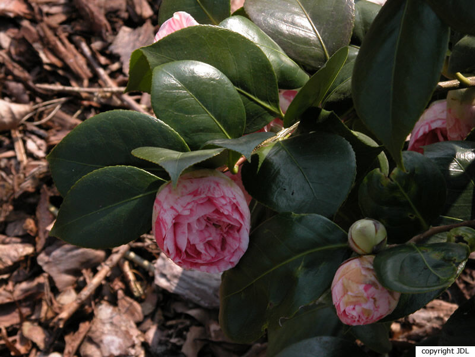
Q: For this photo, is the green leaf at <219, 57> or pixel <377, 31> closer to the camera?
A: Pixel <377, 31> sits closer.
Q: What depth would a depth sensor at the camera report for the pink camellia flower at <202, 222>? Answer in cm.
A: That's 43.4 centimeters.
Q: How far is pixel <458, 8> from where the picture was taken? Answer in cm.
A: It's about 36.6 centimeters away.
Q: The pink and white striped petal at <175, 24>: more than 30 centimeters from the lens or not?
A: yes
